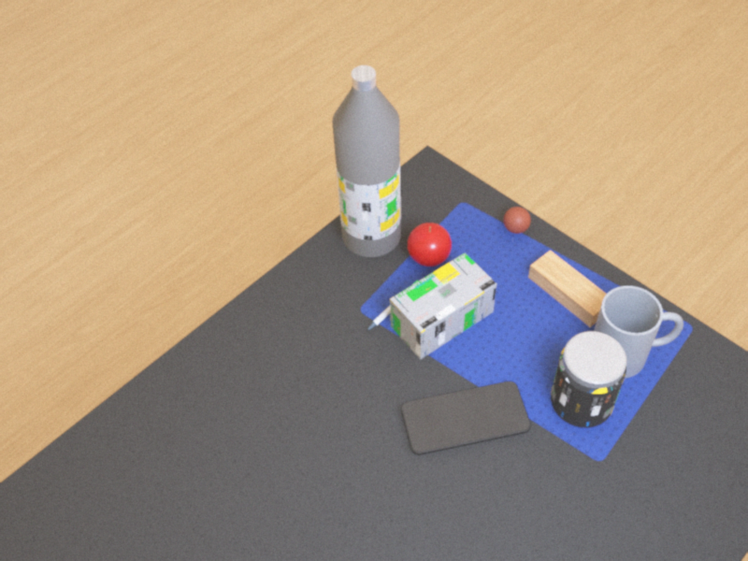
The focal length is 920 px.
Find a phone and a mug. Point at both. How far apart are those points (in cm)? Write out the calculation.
Phone: pixel (465, 417), depth ~ 118.2 cm
Mug: pixel (635, 318), depth ~ 122.2 cm
Gap across the image ~ 26.3 cm
Depth gap = 122.2 - 118.2 = 4.0 cm
Straight-line distance = sqrt(gap across the image**2 + depth gap**2) = sqrt(26.3**2 + 4.0**2) = 26.6 cm
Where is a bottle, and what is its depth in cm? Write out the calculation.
Pixel: (367, 166)
Opposite edges: (336, 162), (399, 159)
Size in the image = sqrt((399 - 336)**2 + (162 - 159)**2) = 63 px
True size ~ 8.5 cm
Distance = focal length * true size / size in the image = 920 * 8.5 / 63 = 124.1 cm
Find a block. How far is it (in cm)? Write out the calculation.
Pixel: (568, 287)
Opposite edges: (558, 300), (579, 274)
Size in the image = sqrt((579 - 558)**2 + (300 - 274)**2) = 33 px
True size ~ 4.7 cm
Distance = focal length * true size / size in the image = 920 * 4.7 / 33 = 131.0 cm
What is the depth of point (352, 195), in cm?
125.4
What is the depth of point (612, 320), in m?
1.236
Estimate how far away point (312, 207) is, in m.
2.512
